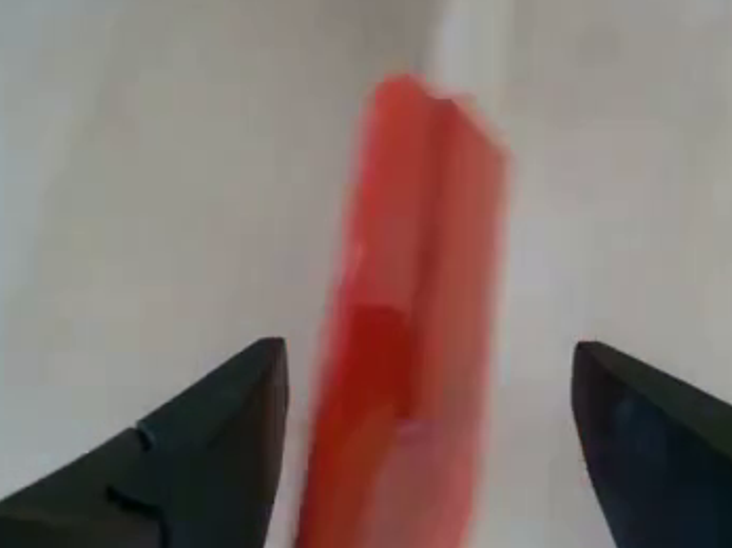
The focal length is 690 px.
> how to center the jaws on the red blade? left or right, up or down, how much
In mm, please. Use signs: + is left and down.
[+13, +13]
